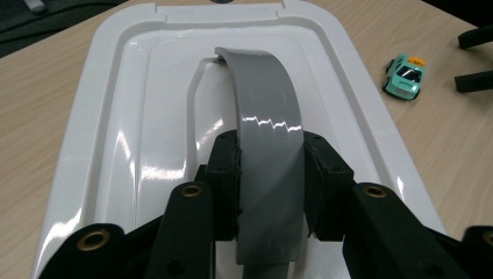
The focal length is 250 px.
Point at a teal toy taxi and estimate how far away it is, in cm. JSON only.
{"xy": [406, 74], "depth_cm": 31.4}
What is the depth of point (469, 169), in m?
0.281
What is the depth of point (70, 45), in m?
0.338
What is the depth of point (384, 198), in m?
0.070
